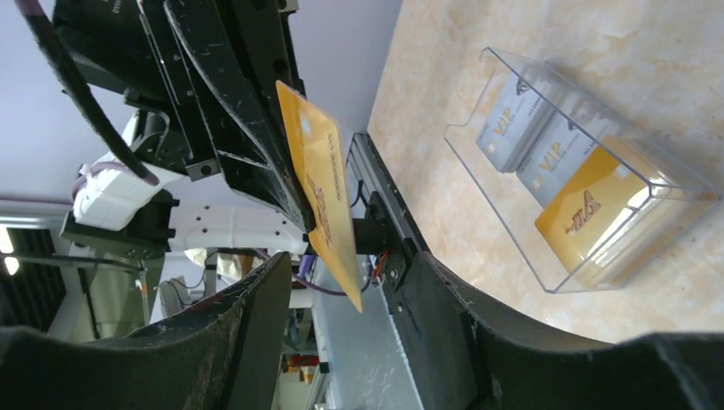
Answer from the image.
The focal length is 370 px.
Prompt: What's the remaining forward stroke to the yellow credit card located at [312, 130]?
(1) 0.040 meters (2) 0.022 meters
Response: 2

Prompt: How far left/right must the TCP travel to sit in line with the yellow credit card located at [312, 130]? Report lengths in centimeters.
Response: Left by 1.3 centimeters

